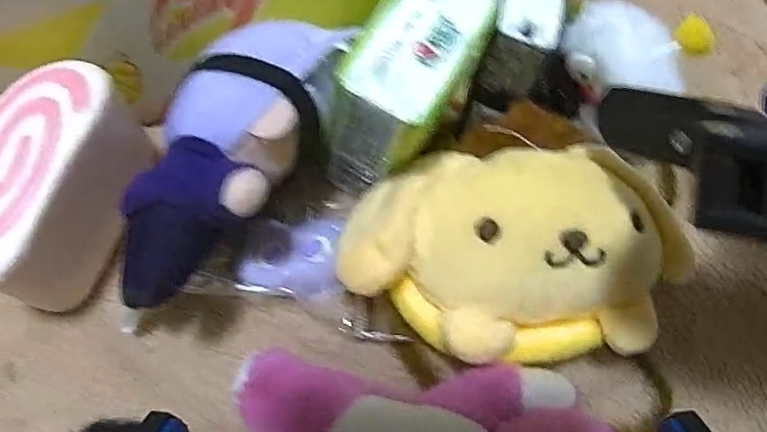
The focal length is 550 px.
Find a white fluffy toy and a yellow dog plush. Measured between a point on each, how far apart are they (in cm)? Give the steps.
White fluffy toy: at (615, 42), depth ≈ 17.8 cm
Yellow dog plush: at (517, 254), depth ≈ 15.3 cm
Gap across the image ≈ 8.8 cm
Depth gap = 17.8 − 15.3 = 2.5 cm
Total distance = √(gap across the image² + depth gap²) = √(8.8² + 2.5²) = 9.1 cm
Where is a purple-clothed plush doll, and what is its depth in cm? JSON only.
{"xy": [231, 130], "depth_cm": 15.2}
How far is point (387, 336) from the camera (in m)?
0.18
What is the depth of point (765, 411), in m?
0.17
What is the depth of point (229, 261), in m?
0.18
